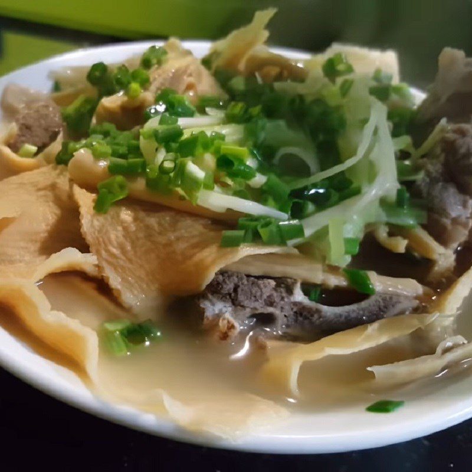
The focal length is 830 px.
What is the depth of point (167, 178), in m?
0.287
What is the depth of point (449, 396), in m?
0.258
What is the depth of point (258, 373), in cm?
27.5
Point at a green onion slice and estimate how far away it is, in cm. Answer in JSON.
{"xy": [385, 406], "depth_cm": 25.6}
